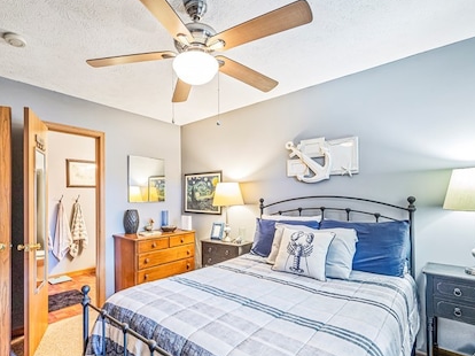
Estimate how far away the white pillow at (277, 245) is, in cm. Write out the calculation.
Opposite edges: (284, 223), (267, 262)
Actual size ≈ 39.8 cm
Size in pixels = √((284 - 267)² + (262 - 223)²) = 43 px
Focal length ≈ 280 px
Distance = focal length · actual size / size in pixels = 280 · 39.8 / 43 = 259.2 cm
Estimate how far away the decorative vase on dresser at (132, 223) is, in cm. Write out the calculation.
Opposite edges: (131, 209), (131, 234)
Actual size ≈ 34.6 cm
Size in pixels = 234 - 209 = 25 px
Distance = focal length · actual size / size in pixels = 280 · 34.6 / 25 = 387.5 cm
